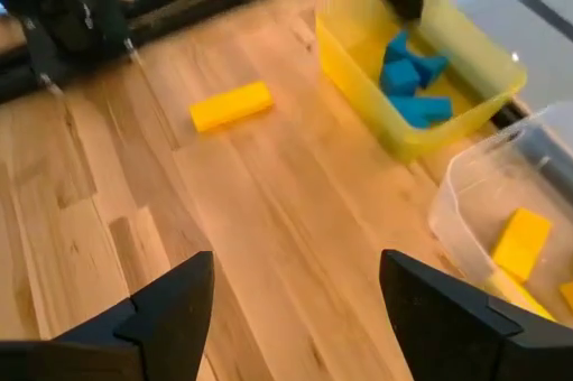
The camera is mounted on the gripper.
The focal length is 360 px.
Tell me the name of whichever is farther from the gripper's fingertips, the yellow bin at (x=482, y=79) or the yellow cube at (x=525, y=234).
The yellow bin.
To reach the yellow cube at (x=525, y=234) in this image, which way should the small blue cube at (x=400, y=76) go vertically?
Down.
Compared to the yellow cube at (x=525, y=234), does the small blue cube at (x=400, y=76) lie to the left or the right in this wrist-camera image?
Left.
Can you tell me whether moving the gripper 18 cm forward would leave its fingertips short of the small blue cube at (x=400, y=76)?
Yes.
